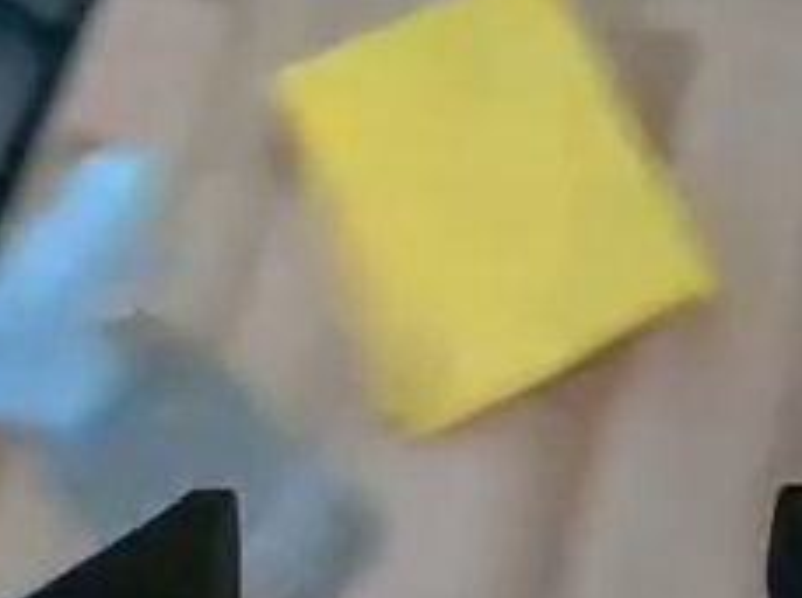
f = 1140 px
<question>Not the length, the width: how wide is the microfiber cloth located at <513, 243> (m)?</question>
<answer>0.151</answer>
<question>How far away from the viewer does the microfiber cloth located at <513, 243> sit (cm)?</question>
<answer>50.9</answer>
